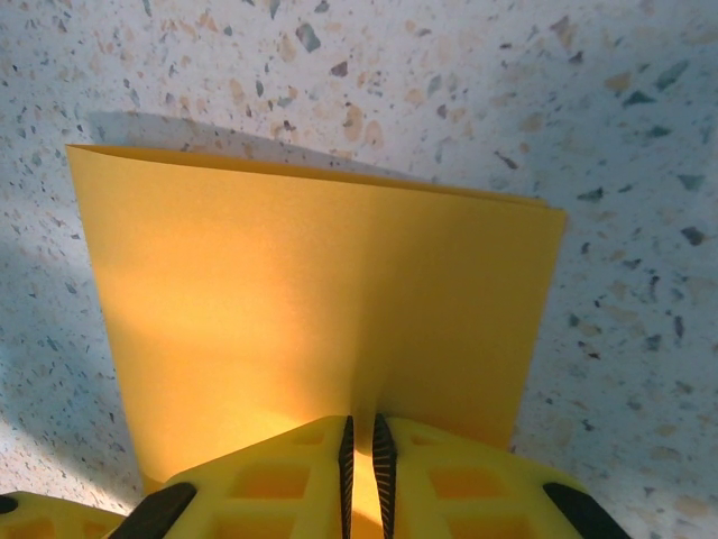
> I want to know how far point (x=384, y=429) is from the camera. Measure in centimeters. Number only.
8.3
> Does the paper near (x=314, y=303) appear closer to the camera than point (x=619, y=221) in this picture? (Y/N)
N
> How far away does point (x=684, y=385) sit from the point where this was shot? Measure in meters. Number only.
0.065
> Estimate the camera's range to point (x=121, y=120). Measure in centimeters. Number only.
9.4
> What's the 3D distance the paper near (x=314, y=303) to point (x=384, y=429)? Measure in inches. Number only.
1.1
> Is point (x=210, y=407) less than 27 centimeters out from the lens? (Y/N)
Y
